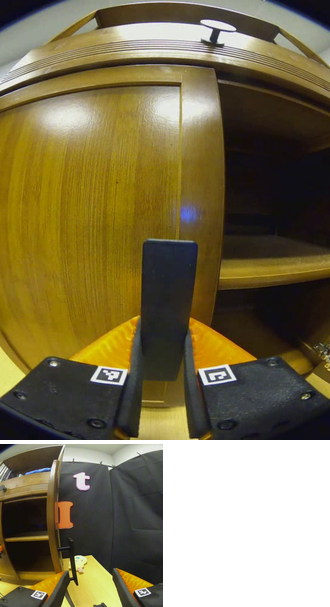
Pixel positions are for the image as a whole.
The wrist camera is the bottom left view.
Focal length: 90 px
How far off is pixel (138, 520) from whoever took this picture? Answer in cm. The distance between the lens and pixel (138, 520) is 74.5 cm.
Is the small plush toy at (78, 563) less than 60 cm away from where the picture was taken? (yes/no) no
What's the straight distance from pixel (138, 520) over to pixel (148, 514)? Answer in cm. The Euclidean distance from pixel (138, 520) to pixel (148, 514) measures 12.4 cm.
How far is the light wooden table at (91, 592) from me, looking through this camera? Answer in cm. Looking through the camera, the light wooden table at (91, 592) is about 39.5 cm away.
